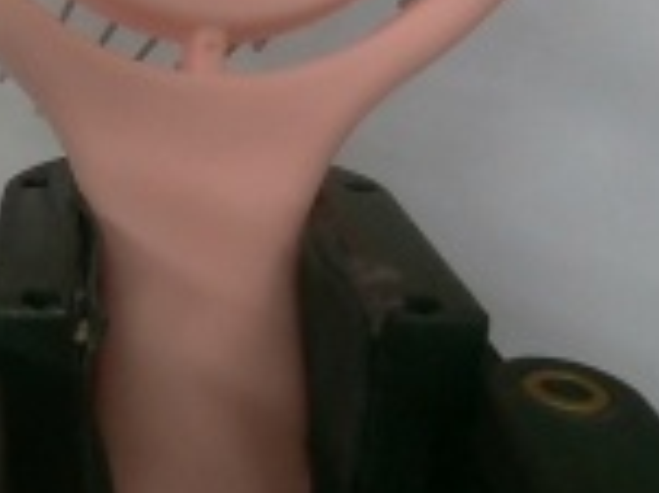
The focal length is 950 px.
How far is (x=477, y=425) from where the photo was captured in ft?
0.232

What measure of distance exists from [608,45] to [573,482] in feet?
0.463

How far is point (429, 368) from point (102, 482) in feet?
0.085

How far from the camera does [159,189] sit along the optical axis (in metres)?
0.075

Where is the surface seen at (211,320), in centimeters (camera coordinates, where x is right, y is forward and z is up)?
(-1.0, 7.8, -0.6)

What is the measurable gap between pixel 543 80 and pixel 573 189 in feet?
0.068

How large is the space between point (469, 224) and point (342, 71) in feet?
0.324

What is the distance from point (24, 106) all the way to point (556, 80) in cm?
9.6

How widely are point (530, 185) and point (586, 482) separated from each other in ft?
0.398

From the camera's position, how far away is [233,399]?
0.078 metres

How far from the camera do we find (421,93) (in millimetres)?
178

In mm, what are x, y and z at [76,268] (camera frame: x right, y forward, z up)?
(-19, 70, -2)

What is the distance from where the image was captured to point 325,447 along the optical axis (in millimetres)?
77

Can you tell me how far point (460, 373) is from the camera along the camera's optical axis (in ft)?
0.230

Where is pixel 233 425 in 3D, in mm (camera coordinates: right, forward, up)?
(-8, 78, -14)

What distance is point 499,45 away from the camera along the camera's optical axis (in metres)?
0.184

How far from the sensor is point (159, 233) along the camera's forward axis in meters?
0.076

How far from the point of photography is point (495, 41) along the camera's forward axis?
0.603 feet
